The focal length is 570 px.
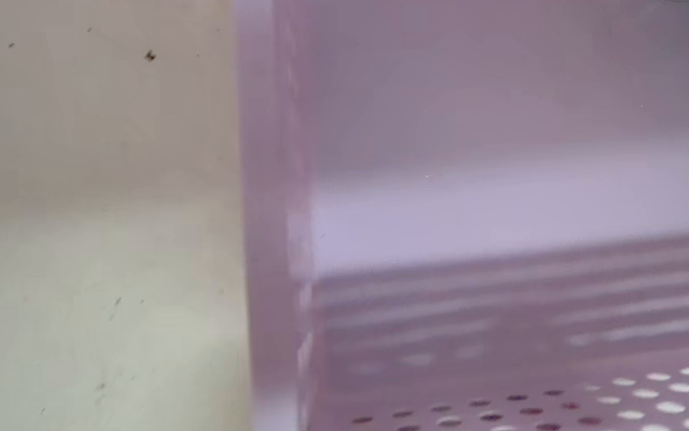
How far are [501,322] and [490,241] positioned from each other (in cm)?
3.2

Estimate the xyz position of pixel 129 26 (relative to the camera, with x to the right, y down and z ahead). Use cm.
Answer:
(-8.9, -7.5, 24.4)

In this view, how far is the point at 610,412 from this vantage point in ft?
0.637

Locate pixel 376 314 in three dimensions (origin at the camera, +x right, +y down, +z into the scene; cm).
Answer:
(1.4, 3.7, 24.0)

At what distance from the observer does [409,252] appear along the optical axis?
242 mm

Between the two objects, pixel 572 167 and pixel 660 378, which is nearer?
pixel 660 378

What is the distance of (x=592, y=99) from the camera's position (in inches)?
9.78

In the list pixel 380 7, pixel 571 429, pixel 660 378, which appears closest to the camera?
pixel 571 429

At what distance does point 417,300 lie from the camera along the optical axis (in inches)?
9.50

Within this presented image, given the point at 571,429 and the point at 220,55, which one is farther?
the point at 220,55

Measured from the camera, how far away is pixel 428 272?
24.2 cm

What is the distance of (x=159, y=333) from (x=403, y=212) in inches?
4.18

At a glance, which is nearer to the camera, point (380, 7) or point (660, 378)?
point (660, 378)

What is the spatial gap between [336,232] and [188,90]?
8.3cm

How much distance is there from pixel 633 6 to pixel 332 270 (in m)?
0.181

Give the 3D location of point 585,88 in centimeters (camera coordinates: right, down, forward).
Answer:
(11.1, -5.5, 24.9)

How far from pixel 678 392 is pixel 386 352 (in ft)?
0.360

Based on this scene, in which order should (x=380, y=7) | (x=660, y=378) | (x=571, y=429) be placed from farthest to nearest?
(x=380, y=7) → (x=660, y=378) → (x=571, y=429)

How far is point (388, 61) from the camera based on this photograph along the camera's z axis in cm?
24.6

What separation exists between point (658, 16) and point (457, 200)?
0.130 meters

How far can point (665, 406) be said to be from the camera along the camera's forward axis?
19.4cm

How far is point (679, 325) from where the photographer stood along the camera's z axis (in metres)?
0.245

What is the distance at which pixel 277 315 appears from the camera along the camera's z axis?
6.34 inches
